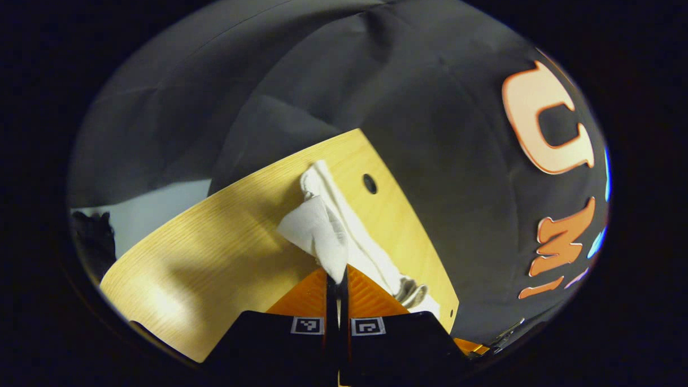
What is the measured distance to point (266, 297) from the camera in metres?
0.173

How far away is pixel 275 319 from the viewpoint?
0.210 feet

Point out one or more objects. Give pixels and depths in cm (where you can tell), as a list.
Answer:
- white trousers (326, 235)
- wooden table (214, 253): 16.1 cm

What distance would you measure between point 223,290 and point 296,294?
0.125m

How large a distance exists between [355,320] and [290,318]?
3.2 cm

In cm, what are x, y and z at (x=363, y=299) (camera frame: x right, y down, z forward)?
(1.3, 7.7, 9.7)

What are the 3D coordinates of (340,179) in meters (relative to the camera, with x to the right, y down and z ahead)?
(-0.008, -0.034, 0.383)

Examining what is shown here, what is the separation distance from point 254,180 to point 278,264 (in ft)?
0.458

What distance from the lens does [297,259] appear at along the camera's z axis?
0.231m

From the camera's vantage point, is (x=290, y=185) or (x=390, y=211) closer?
(x=290, y=185)

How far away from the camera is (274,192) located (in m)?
0.256

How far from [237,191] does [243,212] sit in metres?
0.034

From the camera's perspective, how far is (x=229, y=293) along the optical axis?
14.6 cm

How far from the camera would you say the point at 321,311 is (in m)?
0.081

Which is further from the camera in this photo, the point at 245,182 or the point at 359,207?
the point at 359,207

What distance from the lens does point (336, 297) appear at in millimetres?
100

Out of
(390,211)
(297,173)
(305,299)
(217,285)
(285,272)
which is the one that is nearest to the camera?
(305,299)

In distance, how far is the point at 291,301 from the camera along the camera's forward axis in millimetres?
90
